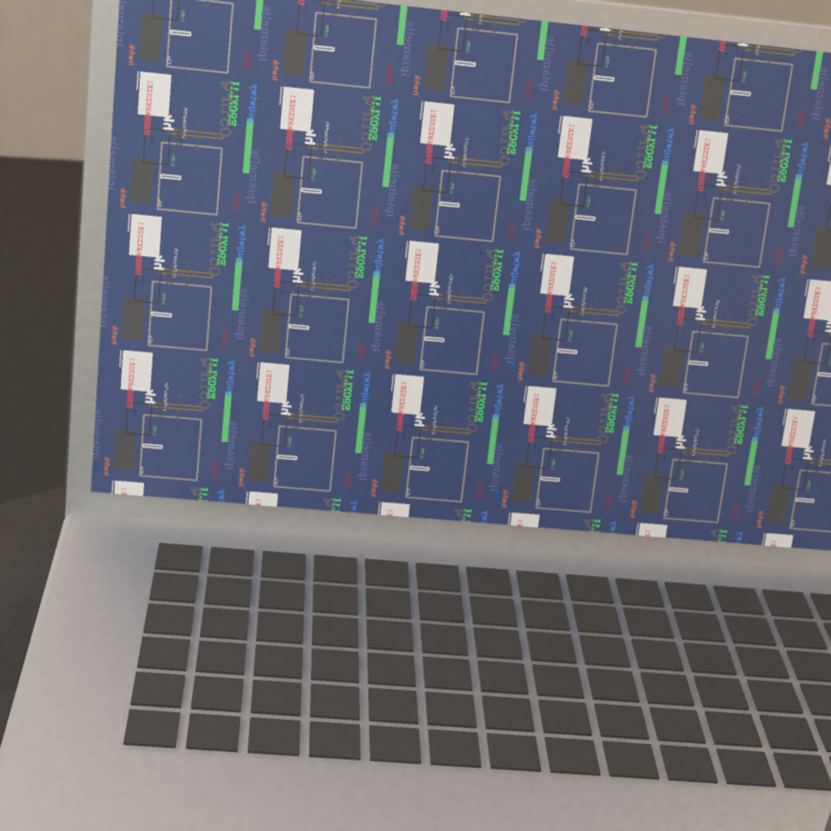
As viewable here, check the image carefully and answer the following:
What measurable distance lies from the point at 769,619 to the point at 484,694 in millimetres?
125

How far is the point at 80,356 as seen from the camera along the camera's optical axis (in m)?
0.582

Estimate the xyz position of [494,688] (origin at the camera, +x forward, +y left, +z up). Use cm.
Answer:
(53.3, -2.6, -9.1)

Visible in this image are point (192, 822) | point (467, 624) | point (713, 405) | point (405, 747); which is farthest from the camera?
point (713, 405)

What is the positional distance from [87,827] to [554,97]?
0.295 m

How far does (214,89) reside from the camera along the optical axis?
0.560 metres

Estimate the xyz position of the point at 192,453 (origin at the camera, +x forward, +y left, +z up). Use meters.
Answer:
(0.594, 0.083, -0.014)

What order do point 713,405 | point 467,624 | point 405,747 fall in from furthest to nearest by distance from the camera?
point 713,405 → point 467,624 → point 405,747

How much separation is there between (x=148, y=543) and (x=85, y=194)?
12.9 cm

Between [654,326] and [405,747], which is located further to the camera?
[654,326]

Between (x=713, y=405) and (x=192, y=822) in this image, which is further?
(x=713, y=405)

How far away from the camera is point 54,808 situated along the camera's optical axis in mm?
460

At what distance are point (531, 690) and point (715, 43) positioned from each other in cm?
23.7

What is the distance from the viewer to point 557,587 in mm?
590

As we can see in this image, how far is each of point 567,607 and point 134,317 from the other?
0.190 meters

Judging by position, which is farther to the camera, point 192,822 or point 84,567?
point 84,567

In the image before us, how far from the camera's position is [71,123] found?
10.710 feet

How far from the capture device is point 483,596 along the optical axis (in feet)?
1.907

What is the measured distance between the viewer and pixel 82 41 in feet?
10.456

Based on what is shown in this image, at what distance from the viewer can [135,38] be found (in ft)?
1.815

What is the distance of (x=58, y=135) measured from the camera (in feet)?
10.736

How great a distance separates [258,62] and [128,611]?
7.73 inches

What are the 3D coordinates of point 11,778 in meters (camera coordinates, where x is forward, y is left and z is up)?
(0.469, 0.119, -0.107)
